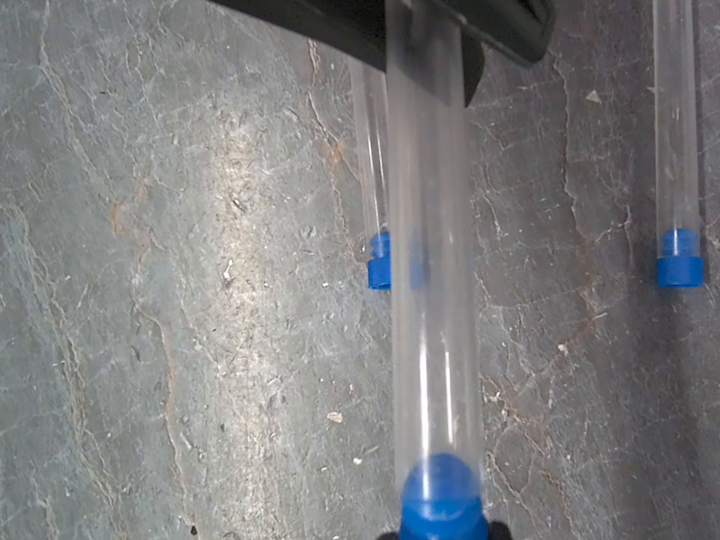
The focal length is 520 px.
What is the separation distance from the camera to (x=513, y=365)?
0.204 meters

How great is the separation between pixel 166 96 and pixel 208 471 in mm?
155

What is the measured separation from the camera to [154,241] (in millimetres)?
243

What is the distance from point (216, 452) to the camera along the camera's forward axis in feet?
0.750

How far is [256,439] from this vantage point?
225mm

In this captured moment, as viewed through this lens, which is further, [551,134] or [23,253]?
[23,253]

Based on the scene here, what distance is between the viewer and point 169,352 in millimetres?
237

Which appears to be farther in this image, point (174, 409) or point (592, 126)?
point (174, 409)

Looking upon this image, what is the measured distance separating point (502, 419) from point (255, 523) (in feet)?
0.363

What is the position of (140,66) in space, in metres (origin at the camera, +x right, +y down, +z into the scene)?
(-0.097, -0.086, 0.252)

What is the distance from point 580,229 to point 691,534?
0.389ft

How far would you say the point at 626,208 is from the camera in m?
0.199

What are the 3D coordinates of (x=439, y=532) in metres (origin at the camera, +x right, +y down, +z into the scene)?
(0.013, 0.040, 0.084)

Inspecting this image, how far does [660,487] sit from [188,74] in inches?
10.13

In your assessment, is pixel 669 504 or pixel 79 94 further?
pixel 79 94

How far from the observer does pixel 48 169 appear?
0.846ft

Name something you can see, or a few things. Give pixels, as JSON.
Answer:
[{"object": "clear test tube", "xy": [435, 311]}]

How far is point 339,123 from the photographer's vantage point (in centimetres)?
22.9
